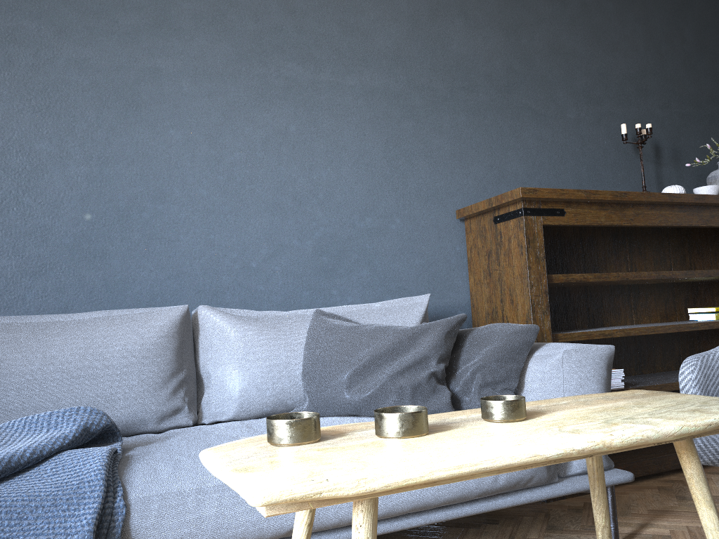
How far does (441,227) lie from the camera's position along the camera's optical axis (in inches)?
107

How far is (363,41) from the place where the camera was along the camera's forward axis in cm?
265

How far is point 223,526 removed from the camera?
4.29 feet

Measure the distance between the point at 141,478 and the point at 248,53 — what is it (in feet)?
5.62

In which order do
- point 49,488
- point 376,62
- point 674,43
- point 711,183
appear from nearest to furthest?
point 49,488
point 376,62
point 711,183
point 674,43

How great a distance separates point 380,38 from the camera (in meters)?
2.68

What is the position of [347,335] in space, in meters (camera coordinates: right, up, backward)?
(-0.04, -0.17, -1.90)

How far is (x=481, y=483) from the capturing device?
1564 mm

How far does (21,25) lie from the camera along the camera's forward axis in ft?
6.99

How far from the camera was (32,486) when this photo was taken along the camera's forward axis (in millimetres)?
1256

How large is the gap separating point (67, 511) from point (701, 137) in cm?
353

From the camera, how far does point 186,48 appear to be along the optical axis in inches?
92.4

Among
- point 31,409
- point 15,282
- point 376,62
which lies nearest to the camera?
point 31,409

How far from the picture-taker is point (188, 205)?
7.53 ft

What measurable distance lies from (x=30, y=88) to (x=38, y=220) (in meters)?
0.46

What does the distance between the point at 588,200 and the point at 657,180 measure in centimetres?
105

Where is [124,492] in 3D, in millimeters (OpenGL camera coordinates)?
(-493, -447, -1306)

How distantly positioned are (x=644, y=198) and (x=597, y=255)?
483 millimetres

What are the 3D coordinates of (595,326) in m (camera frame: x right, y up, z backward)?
(1.12, -0.22, -2.95)

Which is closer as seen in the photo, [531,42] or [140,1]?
[140,1]

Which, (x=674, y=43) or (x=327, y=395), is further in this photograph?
(x=674, y=43)

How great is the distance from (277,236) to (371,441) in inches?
67.3

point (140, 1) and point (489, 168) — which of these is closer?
point (140, 1)
